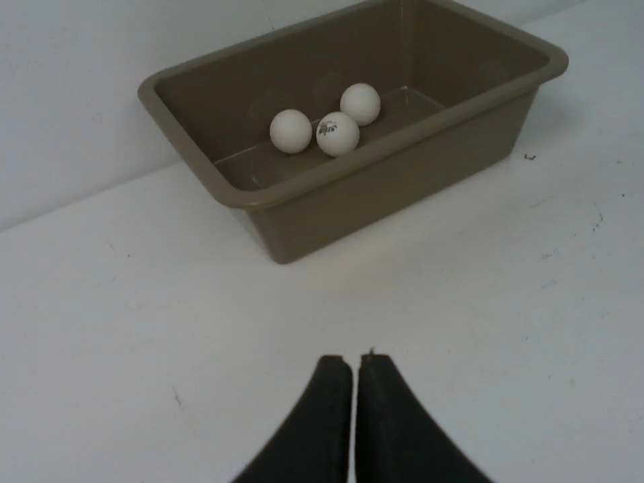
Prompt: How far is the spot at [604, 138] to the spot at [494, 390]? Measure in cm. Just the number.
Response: 30.1

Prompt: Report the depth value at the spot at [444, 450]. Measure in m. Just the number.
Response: 0.080

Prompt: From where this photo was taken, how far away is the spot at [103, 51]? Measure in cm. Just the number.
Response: 51.3

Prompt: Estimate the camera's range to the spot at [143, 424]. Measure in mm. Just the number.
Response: 380

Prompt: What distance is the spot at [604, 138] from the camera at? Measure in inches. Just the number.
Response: 21.7

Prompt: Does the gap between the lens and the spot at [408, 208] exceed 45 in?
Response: Nope.

